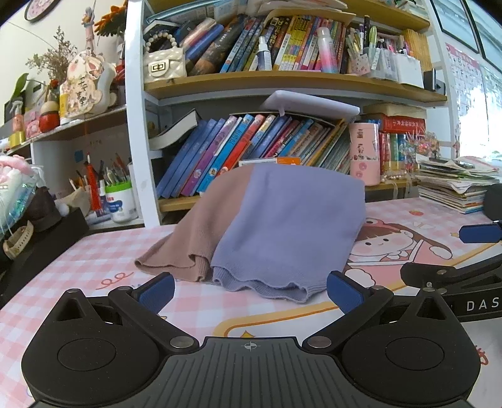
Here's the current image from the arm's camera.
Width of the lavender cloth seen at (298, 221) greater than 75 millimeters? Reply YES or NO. YES
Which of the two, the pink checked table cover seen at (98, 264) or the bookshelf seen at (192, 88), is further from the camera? the bookshelf
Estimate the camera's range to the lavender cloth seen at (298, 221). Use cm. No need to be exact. 32 centimeters
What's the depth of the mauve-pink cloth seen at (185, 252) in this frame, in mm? 308 millimeters
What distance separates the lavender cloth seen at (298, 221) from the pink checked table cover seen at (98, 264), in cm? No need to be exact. 33 centimeters
